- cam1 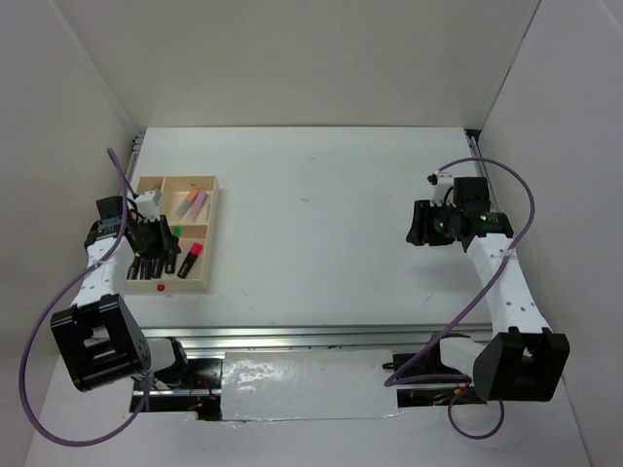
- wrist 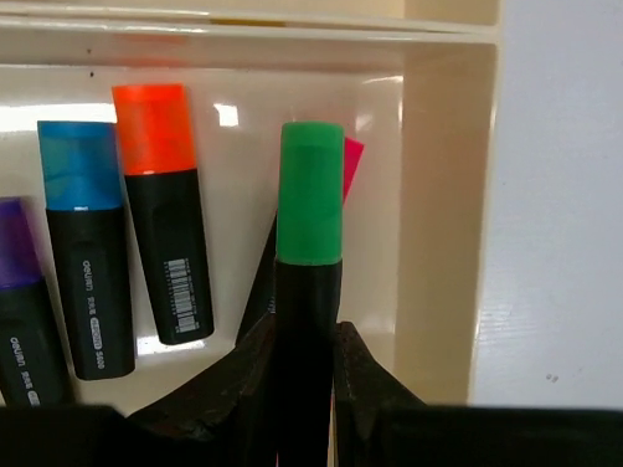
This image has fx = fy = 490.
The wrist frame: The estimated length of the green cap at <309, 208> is 32 mm.
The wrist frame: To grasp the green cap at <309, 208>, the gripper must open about 15 mm.
